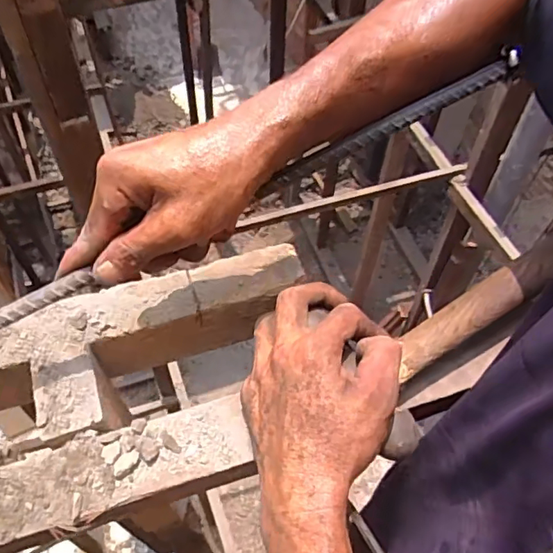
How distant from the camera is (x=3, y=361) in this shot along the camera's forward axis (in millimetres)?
388

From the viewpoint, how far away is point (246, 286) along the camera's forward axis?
43.7 centimetres

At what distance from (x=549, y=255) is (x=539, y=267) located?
1.5 cm

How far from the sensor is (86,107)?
0.824m

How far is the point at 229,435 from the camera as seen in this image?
364 millimetres

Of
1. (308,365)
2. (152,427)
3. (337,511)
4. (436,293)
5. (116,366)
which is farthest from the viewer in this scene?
(436,293)

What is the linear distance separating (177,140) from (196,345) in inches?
7.69

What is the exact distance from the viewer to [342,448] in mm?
308

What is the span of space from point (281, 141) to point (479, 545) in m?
0.259

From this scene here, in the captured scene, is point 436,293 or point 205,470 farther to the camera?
point 436,293

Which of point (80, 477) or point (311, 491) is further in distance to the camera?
point (80, 477)

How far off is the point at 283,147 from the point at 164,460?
217mm

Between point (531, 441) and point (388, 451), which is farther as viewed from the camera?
point (388, 451)

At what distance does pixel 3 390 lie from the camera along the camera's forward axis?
0.402 meters

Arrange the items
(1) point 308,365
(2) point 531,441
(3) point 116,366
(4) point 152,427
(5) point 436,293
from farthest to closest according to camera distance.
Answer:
(5) point 436,293
(3) point 116,366
(4) point 152,427
(1) point 308,365
(2) point 531,441

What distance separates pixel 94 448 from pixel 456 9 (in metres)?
0.361

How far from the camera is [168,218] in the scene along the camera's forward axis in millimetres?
309

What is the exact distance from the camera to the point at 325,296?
38.5 centimetres

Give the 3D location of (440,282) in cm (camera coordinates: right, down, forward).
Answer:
(75.5, 3.6, 256.8)

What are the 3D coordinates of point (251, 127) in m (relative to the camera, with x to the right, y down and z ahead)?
(-0.015, -0.084, 0.314)

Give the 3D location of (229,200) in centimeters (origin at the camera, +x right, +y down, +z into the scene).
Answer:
(-2.8, -4.3, 31.3)

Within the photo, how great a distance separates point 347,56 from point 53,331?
284 millimetres

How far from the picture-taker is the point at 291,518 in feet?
0.973
